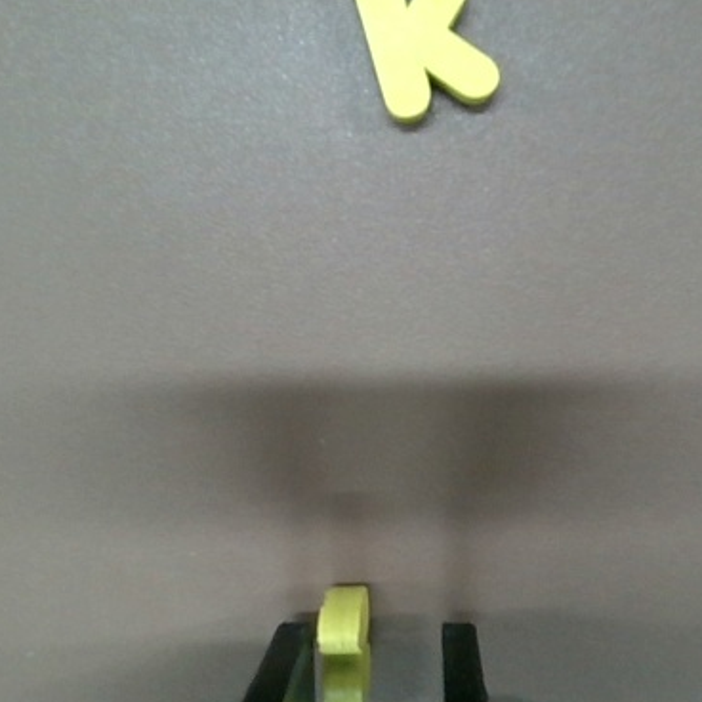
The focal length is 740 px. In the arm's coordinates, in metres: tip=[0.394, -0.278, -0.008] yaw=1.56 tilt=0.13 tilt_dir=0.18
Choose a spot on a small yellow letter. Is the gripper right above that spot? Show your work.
Small yellow letter: at (346, 624)
Going straight down, the gripper lands at: (375, 667)
Gap right in the image ≈ -0.005 m
Gap up in the image ≈ 0.016 m
Image right, in the arm's axes = (cos(yaw), sin(yaw)) = (cos(1.56), sin(1.56)) = (0.011, 1.000)
Image up, in the arm's axes = (-sin(yaw), cos(yaw)) = (-1.000, 0.011)
Move = gap right × image right + gap up × image up = -0.005 × (0.011, 1.000) + 0.016 × (-1.000, 0.011) = (-0.016, -0.005) m
Goal = tip + move = (0.394, -0.278) + (-0.016, -0.005) = (0.378, -0.283) m
Distance to move = √((-0.016)² + (-0.005)²) = 0.017 m
Lined up (within 0.02 m)? 0.017 < 0.02, so yes
